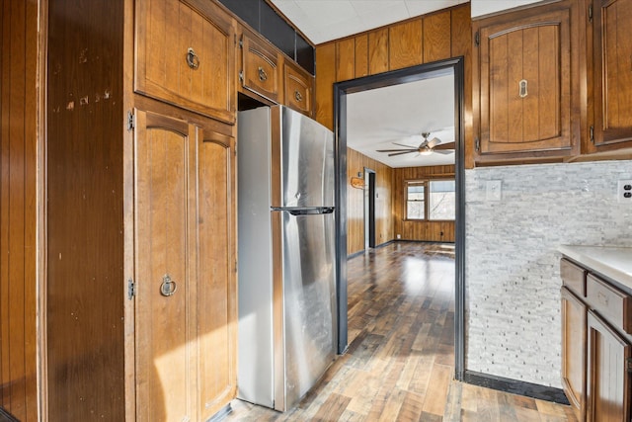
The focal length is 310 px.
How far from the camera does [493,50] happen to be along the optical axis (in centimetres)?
172

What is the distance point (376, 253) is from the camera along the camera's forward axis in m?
7.55

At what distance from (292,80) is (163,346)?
1.82 metres

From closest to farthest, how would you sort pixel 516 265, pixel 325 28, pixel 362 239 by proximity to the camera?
pixel 516 265 < pixel 325 28 < pixel 362 239

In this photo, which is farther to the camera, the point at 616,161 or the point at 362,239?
the point at 362,239

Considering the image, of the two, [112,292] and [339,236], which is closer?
[112,292]

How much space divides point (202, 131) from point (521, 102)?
165 centimetres

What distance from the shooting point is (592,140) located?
4.97 feet

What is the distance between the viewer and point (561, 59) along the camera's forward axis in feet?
5.20

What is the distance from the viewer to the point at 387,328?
2916mm

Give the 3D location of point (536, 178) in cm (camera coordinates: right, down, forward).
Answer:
(133, -20, 188)

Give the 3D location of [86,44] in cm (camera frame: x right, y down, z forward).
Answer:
(-91, -66, 124)

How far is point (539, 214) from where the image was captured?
1865mm

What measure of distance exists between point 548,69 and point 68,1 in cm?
225

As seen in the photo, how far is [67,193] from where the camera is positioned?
51.2 inches

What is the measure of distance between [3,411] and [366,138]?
579 centimetres

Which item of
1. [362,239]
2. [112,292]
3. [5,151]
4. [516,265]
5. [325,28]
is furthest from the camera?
[362,239]

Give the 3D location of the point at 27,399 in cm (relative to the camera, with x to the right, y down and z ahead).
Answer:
(-134, 88, 145)

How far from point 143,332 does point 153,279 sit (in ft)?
0.66

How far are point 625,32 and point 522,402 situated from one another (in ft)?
6.41

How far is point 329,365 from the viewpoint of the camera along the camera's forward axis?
223cm

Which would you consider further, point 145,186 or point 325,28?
point 325,28

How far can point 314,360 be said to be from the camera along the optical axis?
199 centimetres
